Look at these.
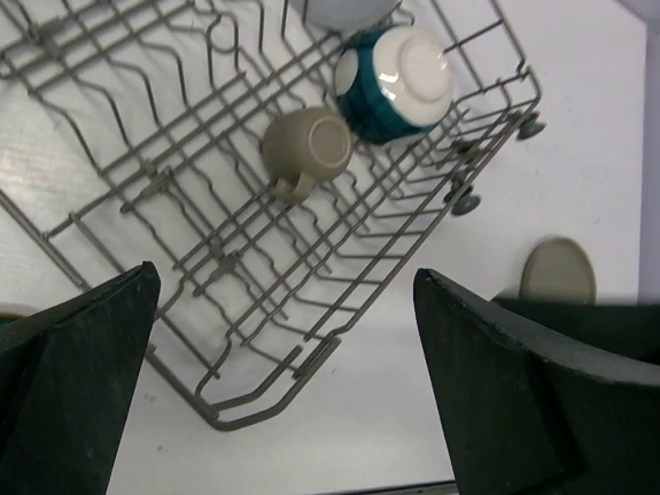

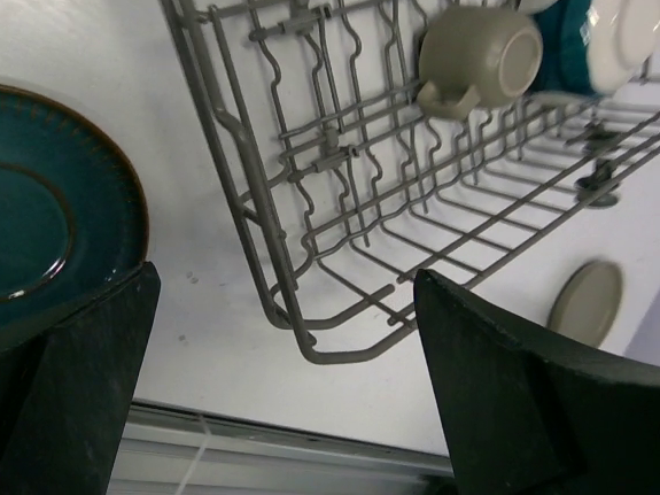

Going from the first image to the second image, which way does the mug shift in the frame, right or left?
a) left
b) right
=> b)
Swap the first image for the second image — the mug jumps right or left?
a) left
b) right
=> b)
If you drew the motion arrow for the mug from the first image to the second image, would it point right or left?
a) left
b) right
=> b)
